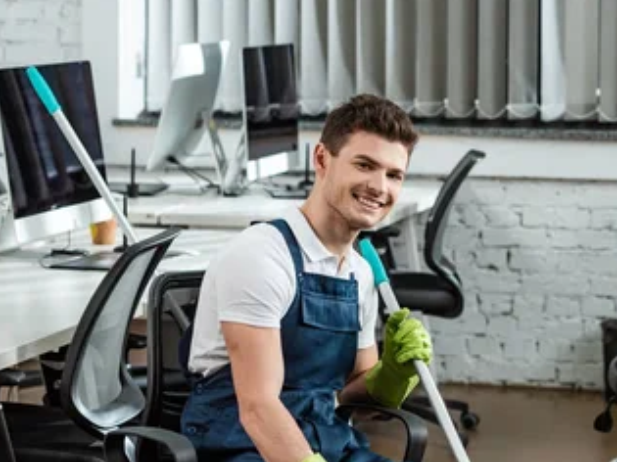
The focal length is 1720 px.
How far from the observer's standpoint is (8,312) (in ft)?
11.8

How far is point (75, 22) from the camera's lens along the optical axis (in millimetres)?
6329

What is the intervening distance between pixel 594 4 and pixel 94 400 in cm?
311

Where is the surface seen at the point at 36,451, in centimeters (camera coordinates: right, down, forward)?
(-51, 41, 326)

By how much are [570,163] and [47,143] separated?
2.26 metres

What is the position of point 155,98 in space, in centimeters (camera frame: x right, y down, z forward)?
(-57, -49, 639)

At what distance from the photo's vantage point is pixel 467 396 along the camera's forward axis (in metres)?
5.87

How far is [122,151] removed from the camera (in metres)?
6.32

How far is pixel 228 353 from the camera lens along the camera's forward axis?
271 cm

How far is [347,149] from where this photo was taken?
9.09 ft

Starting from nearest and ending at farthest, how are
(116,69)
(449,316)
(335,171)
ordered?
(335,171), (449,316), (116,69)

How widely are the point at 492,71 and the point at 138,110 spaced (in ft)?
4.42

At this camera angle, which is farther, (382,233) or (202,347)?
(382,233)

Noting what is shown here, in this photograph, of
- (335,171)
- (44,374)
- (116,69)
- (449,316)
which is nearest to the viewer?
(335,171)

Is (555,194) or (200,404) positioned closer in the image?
(200,404)

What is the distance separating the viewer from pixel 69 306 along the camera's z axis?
3671 millimetres

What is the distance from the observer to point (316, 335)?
2772 millimetres

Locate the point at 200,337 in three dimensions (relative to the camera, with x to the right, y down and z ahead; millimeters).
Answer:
(-173, 172, 2779)

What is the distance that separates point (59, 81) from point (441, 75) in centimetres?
205

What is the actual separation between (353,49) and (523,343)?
47.6 inches

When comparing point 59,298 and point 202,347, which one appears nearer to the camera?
point 202,347

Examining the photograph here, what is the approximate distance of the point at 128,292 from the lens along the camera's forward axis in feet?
10.9

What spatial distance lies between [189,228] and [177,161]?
670mm
